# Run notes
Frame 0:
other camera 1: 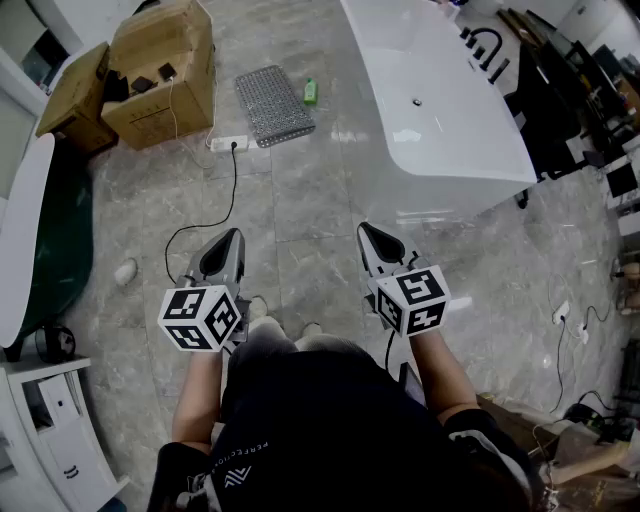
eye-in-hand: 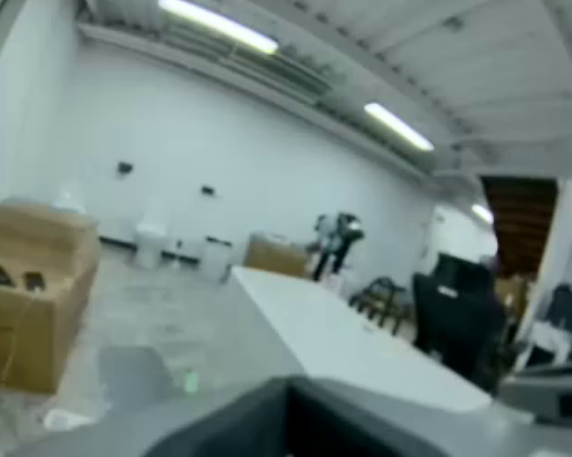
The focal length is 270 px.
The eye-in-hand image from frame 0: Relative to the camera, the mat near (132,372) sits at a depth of 3.9 feet.
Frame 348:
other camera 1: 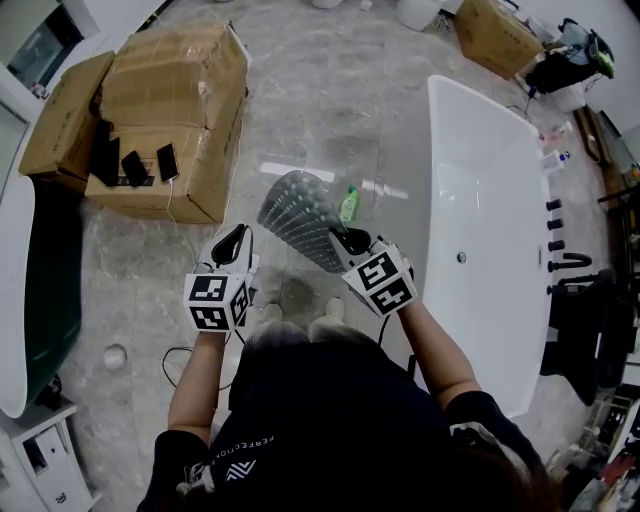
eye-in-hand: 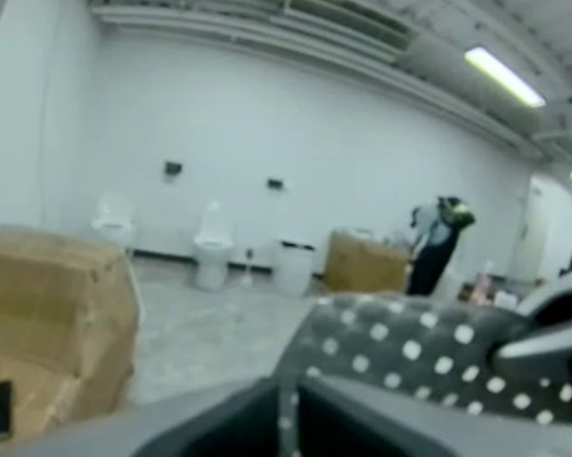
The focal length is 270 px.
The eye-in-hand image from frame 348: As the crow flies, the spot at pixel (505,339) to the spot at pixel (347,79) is 11.0 feet.
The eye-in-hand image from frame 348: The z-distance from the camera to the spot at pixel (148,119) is 8.5 feet.
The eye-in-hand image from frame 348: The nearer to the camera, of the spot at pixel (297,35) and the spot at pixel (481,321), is the spot at pixel (481,321).
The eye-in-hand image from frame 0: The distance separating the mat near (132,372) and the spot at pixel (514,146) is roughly 15.6 feet.
